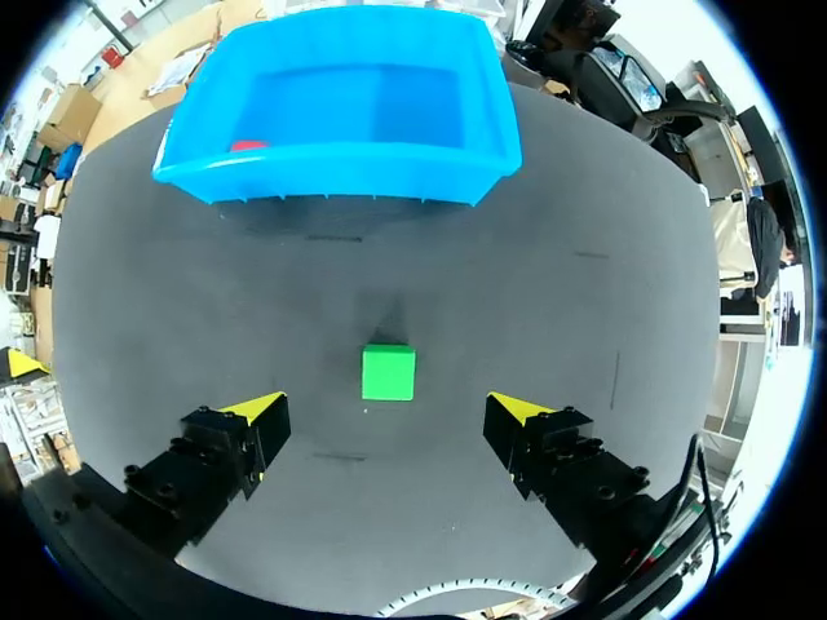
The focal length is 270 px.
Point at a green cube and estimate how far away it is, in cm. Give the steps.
Pixel: (389, 364)
Opposite edges: (362, 372), (414, 372)
Apparent span = 414 - 362 = 52 px
Physical span ≈ 2.9 cm
Distance = focal length · physical span / apparent span = 270 · 2.9 / 52 = 15.1 cm
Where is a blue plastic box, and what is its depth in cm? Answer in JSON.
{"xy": [357, 100], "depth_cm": 18.1}
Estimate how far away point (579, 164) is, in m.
0.19
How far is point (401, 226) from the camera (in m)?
0.18
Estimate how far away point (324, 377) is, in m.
0.18
